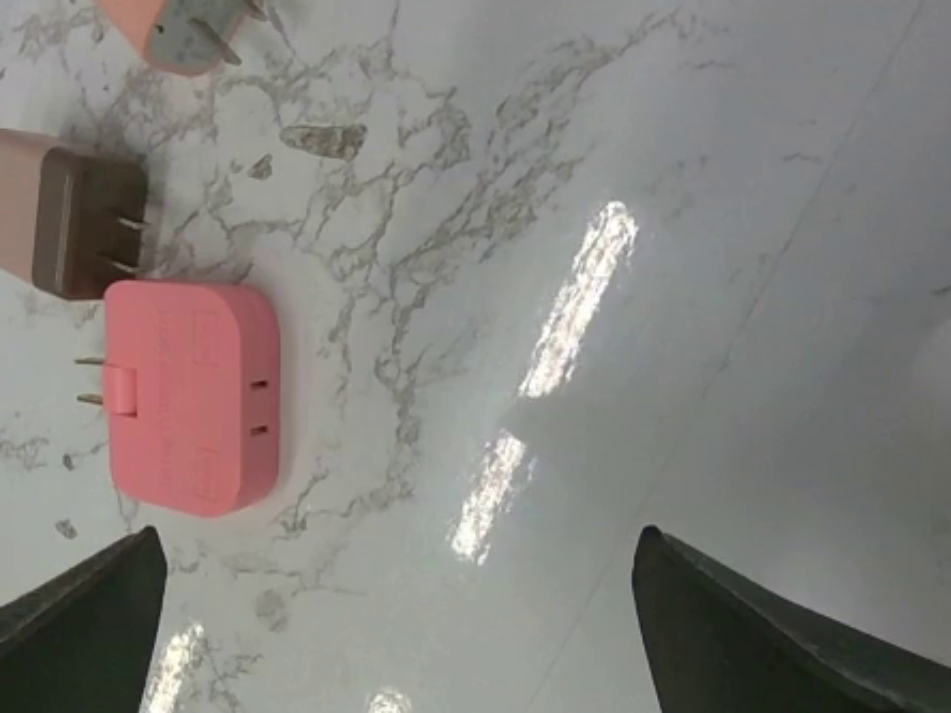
**Is the brown plug currently left of the gripper?
A: Yes B: No**
A

**In which horizontal direction in the image should the gripper be moved to increase its clearance from the pink adapter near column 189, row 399?
A: right B: left**
A

